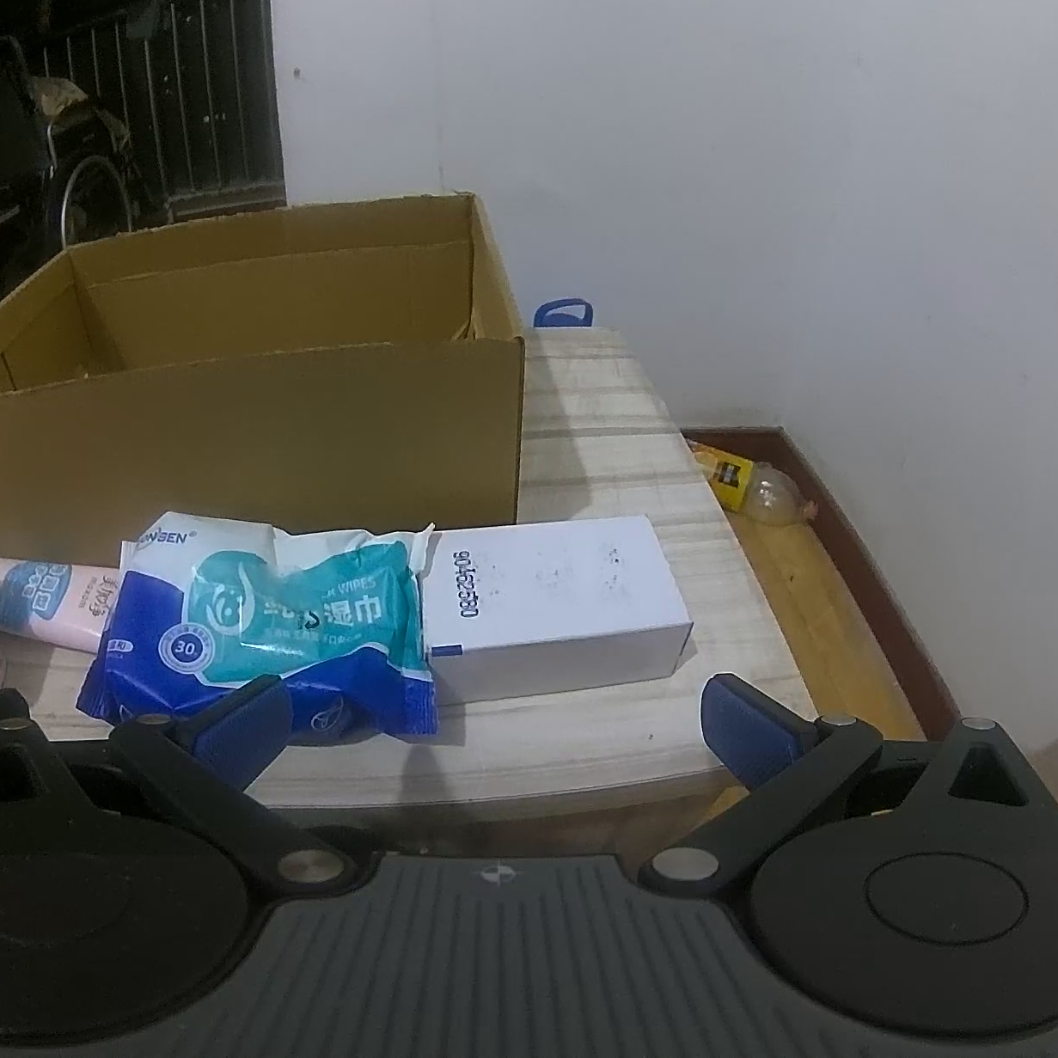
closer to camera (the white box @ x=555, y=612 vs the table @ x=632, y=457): white box
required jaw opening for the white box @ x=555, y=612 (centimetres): 10
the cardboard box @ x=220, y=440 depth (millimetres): 231
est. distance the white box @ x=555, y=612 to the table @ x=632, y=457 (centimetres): 14
